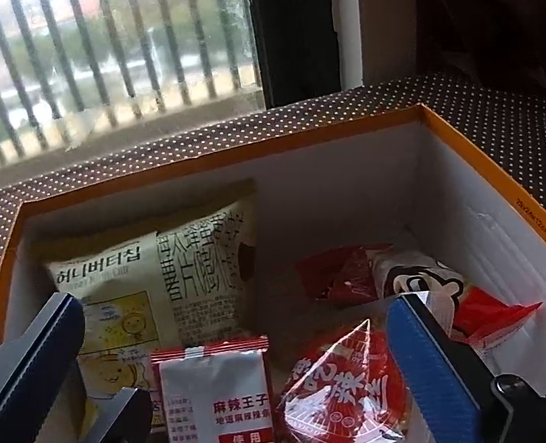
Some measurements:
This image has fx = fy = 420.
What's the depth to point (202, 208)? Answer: 24.7 cm
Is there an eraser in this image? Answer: no
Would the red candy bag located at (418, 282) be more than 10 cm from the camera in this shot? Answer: yes
